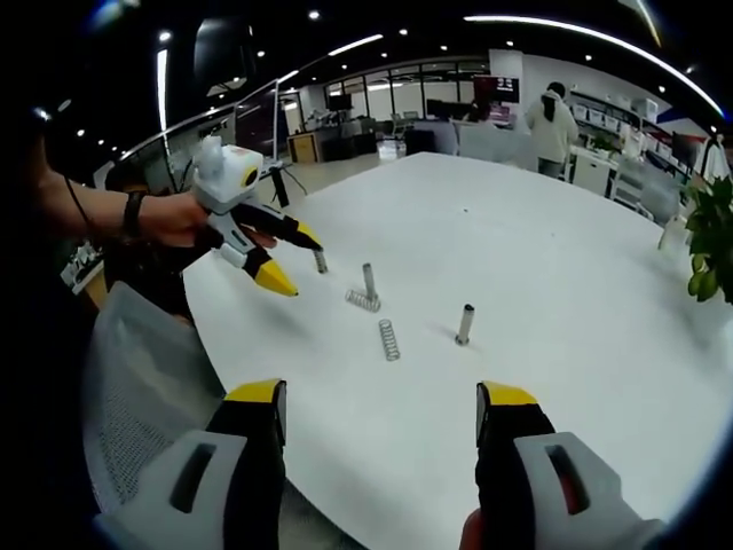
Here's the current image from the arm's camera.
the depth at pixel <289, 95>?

4.645 m

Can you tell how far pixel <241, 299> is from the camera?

0.377 m

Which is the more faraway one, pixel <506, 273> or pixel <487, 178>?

pixel <487, 178>

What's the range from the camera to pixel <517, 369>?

0.227 m

